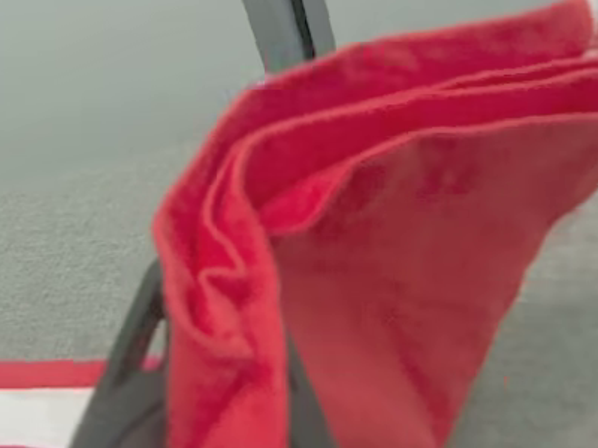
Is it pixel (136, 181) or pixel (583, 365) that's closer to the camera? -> The closer one is pixel (583, 365).
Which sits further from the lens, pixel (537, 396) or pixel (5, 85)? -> Pixel (5, 85), I'd say.
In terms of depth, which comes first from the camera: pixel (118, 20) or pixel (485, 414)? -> The closer one is pixel (485, 414).
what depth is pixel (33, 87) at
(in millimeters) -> It's roughly 653 millimeters from the lens.
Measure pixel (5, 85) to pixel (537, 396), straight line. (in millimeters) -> I get 592 millimeters.
